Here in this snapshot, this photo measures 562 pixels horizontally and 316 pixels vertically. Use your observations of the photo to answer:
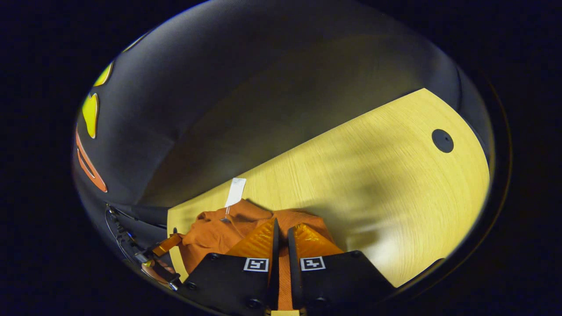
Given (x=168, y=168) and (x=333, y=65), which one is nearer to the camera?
(x=333, y=65)

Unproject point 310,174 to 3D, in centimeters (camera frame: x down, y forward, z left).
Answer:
(2.7, 26.4, -5.4)

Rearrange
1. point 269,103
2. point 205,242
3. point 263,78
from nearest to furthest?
1. point 263,78
2. point 269,103
3. point 205,242

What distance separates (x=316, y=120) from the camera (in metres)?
0.233

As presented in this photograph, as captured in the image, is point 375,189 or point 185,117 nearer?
point 185,117

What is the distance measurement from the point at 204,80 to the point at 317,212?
0.851 feet

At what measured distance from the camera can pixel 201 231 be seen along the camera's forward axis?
0.279m

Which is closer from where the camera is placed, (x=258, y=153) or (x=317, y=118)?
(x=317, y=118)

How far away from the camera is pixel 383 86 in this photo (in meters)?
0.173

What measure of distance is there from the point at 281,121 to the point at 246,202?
7.74 inches

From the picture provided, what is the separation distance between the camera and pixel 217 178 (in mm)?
328

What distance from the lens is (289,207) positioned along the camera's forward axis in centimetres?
24.6

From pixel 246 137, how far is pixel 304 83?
12.7 centimetres

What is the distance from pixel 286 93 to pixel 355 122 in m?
0.194

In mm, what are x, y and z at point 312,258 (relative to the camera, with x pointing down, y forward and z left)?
(66, 64, -18)

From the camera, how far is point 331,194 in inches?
8.71

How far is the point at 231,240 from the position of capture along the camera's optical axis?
0.238 metres

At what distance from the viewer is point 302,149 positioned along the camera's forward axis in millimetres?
306

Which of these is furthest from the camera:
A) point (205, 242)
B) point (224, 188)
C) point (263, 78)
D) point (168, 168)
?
point (224, 188)

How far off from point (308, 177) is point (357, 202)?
10.6cm

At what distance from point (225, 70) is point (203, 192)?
0.410m

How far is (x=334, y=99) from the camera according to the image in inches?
7.50

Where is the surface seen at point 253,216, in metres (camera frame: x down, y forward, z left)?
(0.121, 0.251, 0.055)
